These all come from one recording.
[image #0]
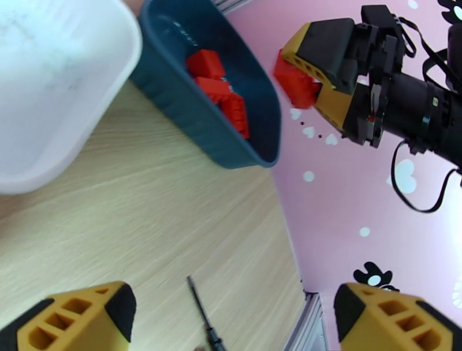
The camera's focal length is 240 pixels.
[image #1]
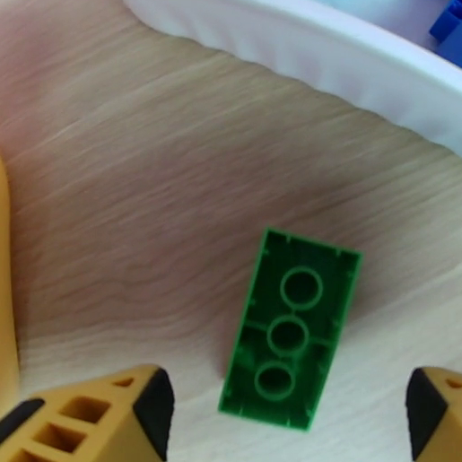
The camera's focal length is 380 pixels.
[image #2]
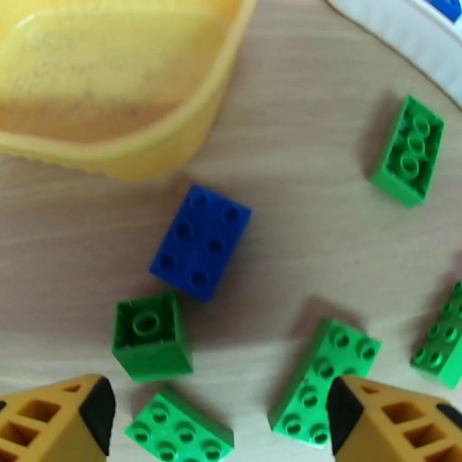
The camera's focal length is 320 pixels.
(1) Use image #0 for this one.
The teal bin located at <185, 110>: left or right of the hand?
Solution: Easy: left.
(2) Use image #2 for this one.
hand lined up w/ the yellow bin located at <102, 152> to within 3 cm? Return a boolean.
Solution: False
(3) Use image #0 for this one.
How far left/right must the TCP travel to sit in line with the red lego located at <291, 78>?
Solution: Approximately 5 cm to the right.
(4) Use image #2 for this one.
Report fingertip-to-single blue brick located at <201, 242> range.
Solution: I estimate 7 cm.
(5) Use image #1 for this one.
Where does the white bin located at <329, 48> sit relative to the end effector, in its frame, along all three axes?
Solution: Move 1 cm to the right, 8 cm up and 4 cm forward.
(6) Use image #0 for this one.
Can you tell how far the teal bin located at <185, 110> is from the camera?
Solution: Roughly 22 cm from the viewpoint.
